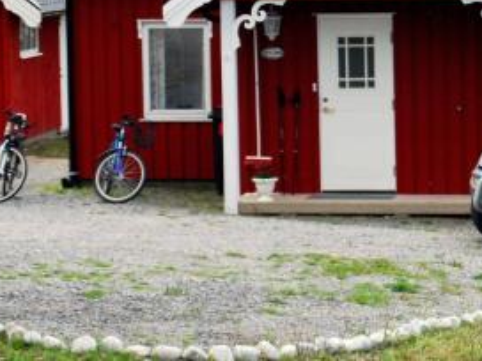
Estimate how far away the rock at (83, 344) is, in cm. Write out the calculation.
Opposite edges: (69, 347), (97, 342)
Actual size ~ 19.6 cm
Apparent size = sqrt((97 - 69)**2 + (347 - 342)**2) = 28 px
Focal length ~ 1970 px
Depth = focal length * actual size / apparent size = 1970 * 19.6 / 28 = 1379.0 cm
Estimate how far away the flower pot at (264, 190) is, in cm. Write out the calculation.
Opposite edges: (251, 181), (278, 181)
Actual size ~ 30.7 cm
Apparent size = 278 - 251 = 27 px
Depth = focal length * actual size / apparent size = 1970 * 30.7 / 27 = 2240.0 cm
